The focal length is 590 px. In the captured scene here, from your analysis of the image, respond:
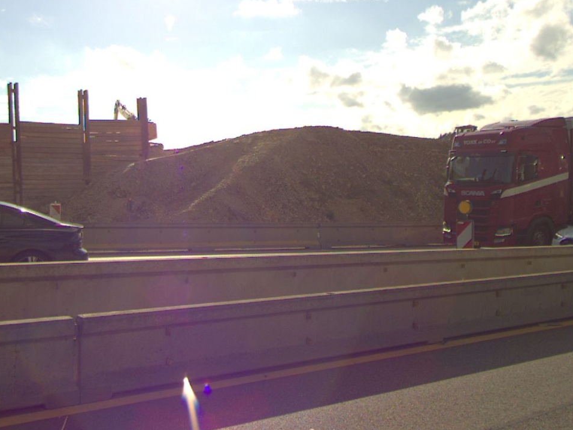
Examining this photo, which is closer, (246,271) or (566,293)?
(246,271)

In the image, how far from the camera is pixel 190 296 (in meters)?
6.70

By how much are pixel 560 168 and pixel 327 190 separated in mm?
9243

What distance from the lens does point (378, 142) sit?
1350 inches

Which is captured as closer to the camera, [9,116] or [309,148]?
[9,116]

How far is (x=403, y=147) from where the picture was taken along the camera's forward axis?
1352 inches

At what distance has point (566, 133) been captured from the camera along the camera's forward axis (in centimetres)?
1975

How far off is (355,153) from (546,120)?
12182mm

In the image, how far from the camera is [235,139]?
91.9ft

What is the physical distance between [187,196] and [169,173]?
180 centimetres

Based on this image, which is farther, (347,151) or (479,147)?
(347,151)

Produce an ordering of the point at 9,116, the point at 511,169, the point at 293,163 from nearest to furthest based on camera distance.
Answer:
the point at 511,169, the point at 9,116, the point at 293,163

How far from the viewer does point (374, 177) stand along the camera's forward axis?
29.6 meters

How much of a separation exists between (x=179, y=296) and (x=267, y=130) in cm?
2442

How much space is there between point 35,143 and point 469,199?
664 inches

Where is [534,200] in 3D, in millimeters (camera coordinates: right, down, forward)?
(7171, -414, 18987)

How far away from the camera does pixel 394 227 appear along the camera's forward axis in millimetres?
21078

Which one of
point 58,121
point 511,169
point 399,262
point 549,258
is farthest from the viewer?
point 58,121

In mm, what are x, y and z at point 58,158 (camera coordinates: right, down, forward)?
(-9875, -2355, 24302)

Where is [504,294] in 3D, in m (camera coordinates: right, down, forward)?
(2.60, 0.92, 7.80)

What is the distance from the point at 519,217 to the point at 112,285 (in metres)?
15.3

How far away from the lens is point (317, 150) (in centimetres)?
2940

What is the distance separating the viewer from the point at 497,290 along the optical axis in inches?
295
